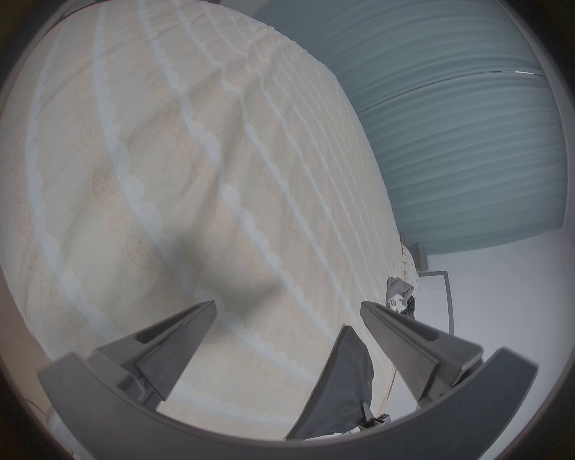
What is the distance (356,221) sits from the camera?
1.287ft

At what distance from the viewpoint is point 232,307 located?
0.13m

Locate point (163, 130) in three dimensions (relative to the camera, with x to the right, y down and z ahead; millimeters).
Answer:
(-107, -86, 97)

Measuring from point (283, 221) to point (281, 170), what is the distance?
72 mm

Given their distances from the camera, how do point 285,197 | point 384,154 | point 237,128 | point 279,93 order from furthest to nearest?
point 384,154 → point 279,93 → point 285,197 → point 237,128

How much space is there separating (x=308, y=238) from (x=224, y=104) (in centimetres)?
21.0

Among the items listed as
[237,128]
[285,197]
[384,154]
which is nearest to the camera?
[237,128]

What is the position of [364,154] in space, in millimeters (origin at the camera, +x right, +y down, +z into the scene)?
(381, -370, 668)

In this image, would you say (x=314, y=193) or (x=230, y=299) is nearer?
(x=230, y=299)

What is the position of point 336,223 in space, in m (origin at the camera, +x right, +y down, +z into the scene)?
(0.099, -0.014, 0.300)

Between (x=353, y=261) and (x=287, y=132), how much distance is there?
0.981ft

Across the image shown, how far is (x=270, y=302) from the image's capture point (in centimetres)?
16.0

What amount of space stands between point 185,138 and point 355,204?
413mm

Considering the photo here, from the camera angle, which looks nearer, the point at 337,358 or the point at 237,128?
the point at 237,128

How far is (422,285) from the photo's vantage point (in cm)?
118.9

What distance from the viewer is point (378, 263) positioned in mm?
519

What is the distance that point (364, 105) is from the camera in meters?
1.02

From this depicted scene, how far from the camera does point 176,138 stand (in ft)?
0.35

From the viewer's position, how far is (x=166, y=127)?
10.0 centimetres

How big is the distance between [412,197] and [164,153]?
1777 mm

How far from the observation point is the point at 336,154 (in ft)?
1.22

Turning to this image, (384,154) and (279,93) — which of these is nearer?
(279,93)

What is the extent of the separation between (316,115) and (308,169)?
0.653 ft
